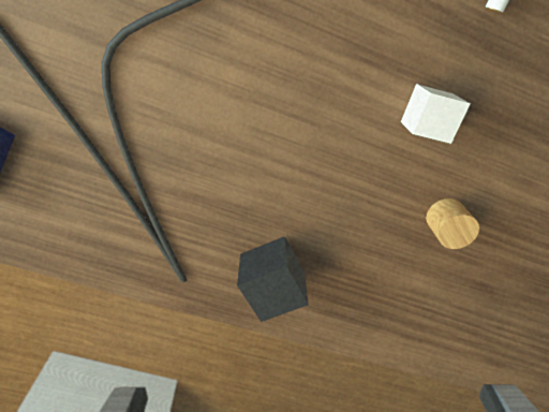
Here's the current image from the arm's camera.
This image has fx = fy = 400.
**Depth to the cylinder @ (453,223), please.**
approximately 29.2 cm

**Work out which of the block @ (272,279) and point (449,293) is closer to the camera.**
the block @ (272,279)

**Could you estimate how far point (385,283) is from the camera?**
approximately 35.1 cm

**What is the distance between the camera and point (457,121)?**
approximately 25.4 cm

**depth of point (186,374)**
approximately 160.3 cm

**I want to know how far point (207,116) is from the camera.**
approximately 27.8 cm

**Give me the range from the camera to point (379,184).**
approximately 30.4 cm

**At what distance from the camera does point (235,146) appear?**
approximately 28.9 cm

